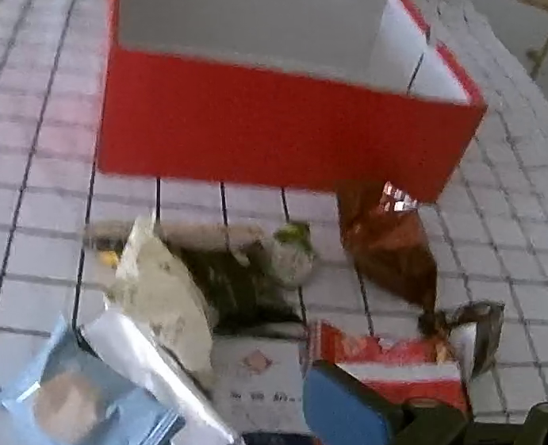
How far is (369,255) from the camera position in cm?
37.9

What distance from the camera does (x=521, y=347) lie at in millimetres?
417

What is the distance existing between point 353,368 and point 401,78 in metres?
0.319

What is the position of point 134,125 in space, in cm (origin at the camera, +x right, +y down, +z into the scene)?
(-9.1, -6.5, 38.3)

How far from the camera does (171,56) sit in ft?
1.132

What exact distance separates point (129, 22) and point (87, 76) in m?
0.083

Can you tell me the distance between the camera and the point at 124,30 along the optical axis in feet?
1.774

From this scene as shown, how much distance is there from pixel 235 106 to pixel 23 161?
6.26 inches

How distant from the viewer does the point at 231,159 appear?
0.421m

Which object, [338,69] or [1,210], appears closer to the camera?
[1,210]

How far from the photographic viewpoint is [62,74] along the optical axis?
48.4cm

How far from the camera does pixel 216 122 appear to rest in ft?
1.284

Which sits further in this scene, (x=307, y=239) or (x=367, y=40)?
(x=367, y=40)

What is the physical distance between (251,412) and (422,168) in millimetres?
248

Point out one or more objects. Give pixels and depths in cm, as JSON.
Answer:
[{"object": "red box", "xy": [280, 117], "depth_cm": 39.5}, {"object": "silver packet", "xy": [170, 387], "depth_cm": 27.7}, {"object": "cream packet", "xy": [162, 293], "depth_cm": 27.3}, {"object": "brown foil bag", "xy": [387, 243], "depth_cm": 38.1}, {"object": "light blue packet", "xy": [86, 423], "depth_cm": 25.7}]

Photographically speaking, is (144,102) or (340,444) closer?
(340,444)

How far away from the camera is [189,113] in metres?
0.381

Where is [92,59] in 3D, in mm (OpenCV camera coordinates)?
(-162, -150, 511)
